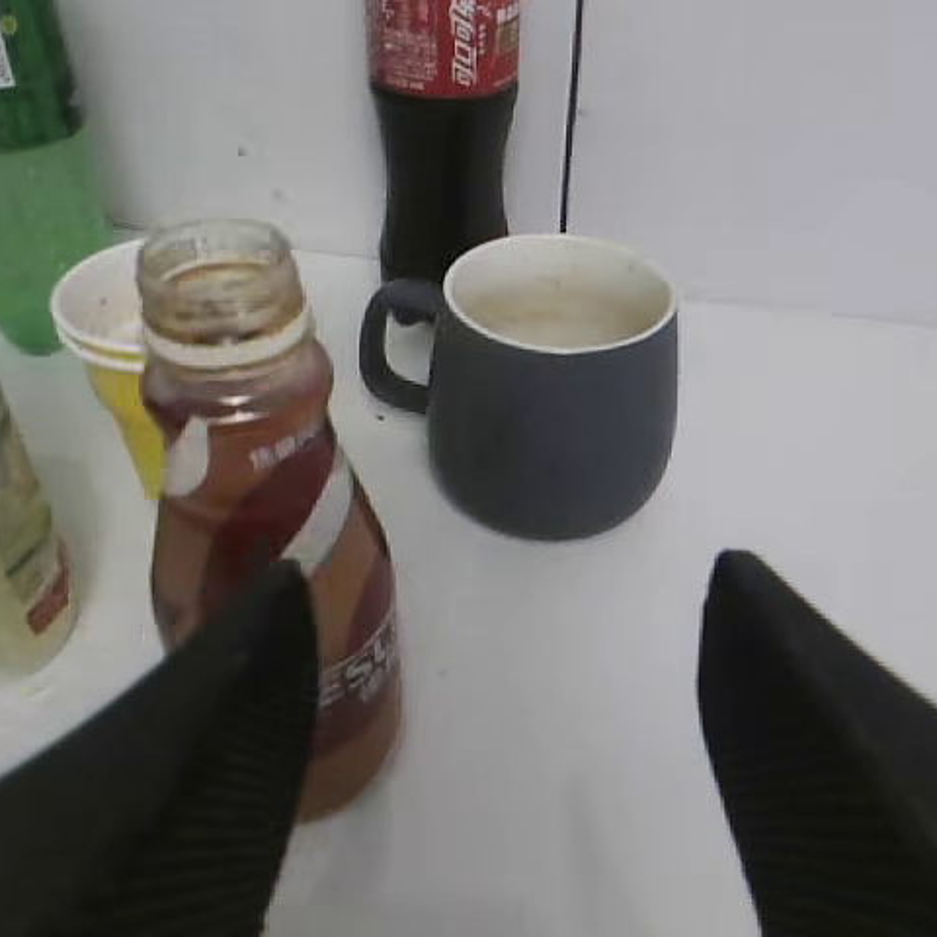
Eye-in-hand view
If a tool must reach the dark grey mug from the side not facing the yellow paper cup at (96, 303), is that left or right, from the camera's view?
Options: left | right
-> right
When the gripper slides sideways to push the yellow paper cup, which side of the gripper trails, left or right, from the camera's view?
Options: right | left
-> right
